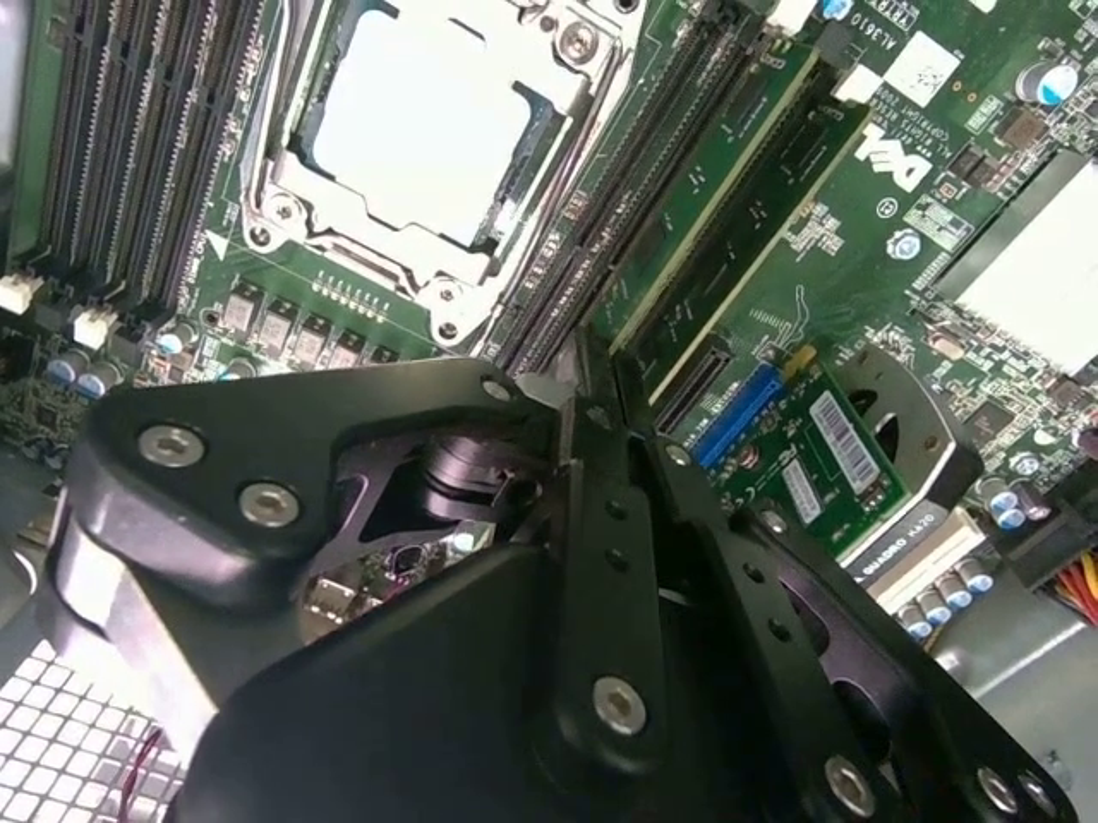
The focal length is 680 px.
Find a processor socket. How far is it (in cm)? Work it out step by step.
Location: (443, 127)
Edges: (303, 51), (565, 186)
Size in pixels = √((565 − 303)² + (186 − 51)²) = 295 px
Real size ≈ 6.8 cm
Depth = focal length × real size / size in pixels = 680 × 6.8 / 295 = 15.7 cm
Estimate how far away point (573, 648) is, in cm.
6.7
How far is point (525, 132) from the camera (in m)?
0.160
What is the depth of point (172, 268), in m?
0.183
